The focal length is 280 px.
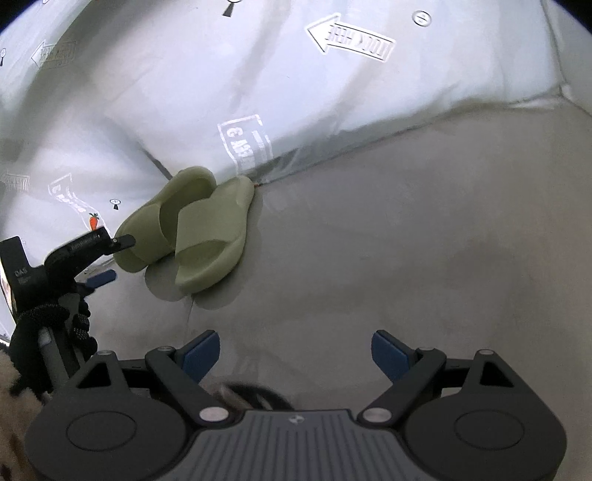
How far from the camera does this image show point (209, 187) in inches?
19.79

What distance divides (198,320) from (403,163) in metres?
0.361

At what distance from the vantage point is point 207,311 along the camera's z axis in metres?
0.350

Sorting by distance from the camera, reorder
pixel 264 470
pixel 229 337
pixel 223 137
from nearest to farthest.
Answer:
pixel 264 470
pixel 229 337
pixel 223 137

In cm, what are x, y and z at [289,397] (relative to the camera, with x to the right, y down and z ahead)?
(-0.6, 12.1, 23.1)

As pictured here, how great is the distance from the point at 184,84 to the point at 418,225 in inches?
16.72

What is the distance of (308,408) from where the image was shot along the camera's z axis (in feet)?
0.712

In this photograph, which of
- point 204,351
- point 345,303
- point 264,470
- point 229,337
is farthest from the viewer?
point 229,337

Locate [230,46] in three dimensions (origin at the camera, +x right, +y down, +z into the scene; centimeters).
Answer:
(-10.3, -34.0, 32.2)

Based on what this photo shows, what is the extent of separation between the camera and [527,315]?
16.9cm

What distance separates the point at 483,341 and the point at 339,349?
128 mm

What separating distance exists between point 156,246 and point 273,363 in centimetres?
33.1

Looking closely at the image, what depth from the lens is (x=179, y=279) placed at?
13.81 inches

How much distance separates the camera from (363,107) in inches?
16.12

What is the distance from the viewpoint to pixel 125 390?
5.9cm

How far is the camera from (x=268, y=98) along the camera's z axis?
40.0 cm

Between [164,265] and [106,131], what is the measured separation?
306 mm

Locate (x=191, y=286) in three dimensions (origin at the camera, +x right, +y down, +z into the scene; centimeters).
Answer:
(-14.0, 2.9, 35.1)

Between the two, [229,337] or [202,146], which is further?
[202,146]

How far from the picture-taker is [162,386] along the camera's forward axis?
6.7cm

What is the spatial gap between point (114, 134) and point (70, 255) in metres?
0.345

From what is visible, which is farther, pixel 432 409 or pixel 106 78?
pixel 106 78

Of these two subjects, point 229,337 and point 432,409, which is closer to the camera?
point 432,409
